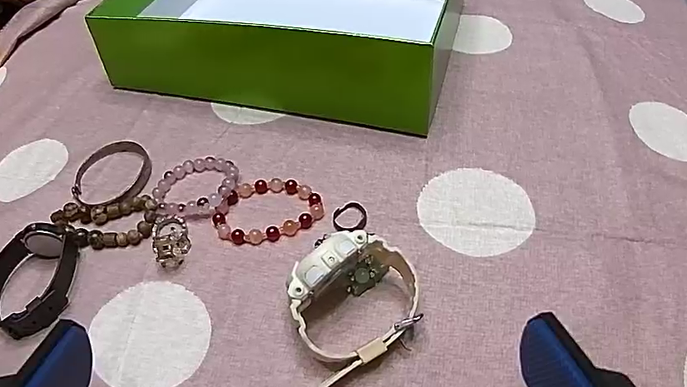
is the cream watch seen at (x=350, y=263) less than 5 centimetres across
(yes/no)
No.
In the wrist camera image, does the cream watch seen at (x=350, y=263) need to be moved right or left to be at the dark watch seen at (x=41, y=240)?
Left.
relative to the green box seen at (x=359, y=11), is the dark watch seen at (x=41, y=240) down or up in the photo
Down.
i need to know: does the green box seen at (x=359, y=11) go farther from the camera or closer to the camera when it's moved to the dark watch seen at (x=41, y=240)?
Closer.
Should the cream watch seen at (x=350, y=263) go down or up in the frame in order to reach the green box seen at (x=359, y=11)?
Up.
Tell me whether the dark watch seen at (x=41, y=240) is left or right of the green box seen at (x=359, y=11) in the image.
Left.
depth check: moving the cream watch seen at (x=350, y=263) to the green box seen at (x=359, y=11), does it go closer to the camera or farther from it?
Farther.
